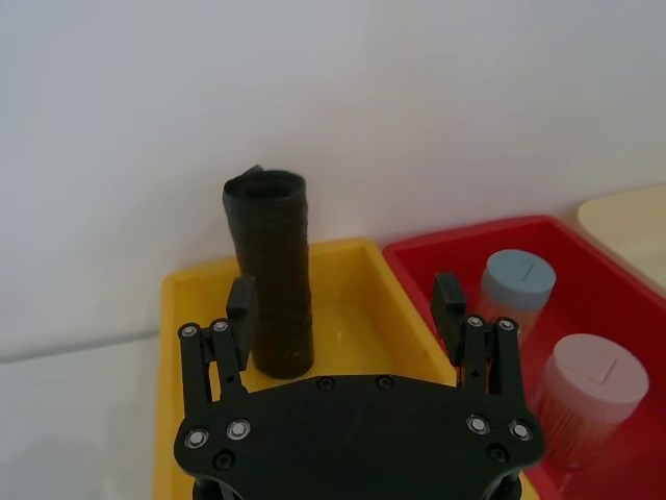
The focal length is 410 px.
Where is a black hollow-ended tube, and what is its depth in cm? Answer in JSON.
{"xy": [273, 271], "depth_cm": 26.2}
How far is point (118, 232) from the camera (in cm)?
32.0
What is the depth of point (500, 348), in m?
0.141
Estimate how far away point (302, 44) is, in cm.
26.3
